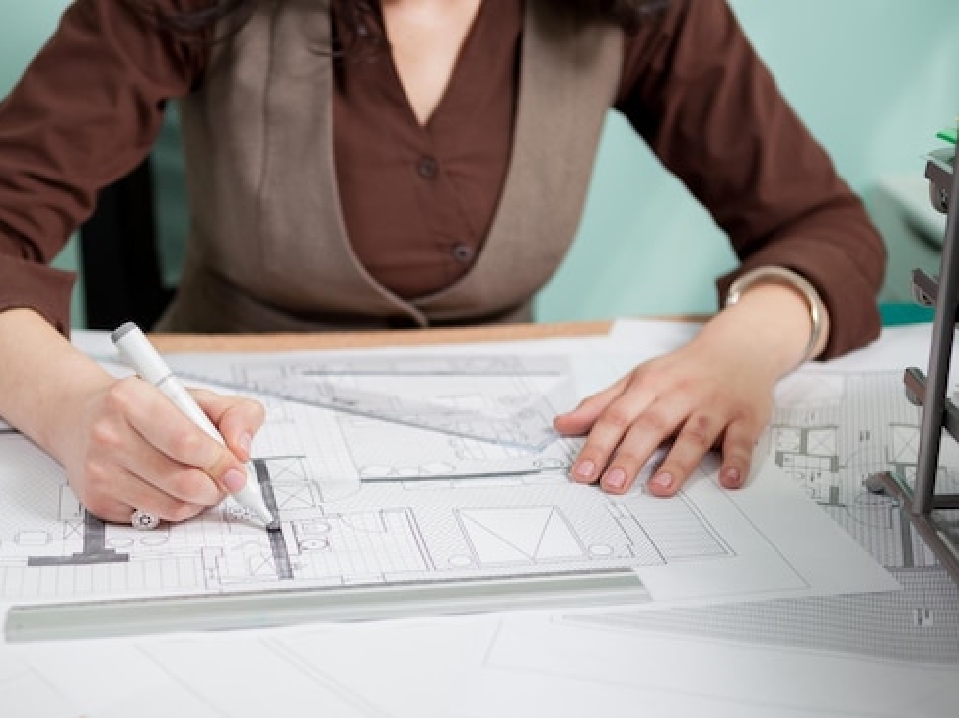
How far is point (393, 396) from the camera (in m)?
0.998
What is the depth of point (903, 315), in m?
1.200
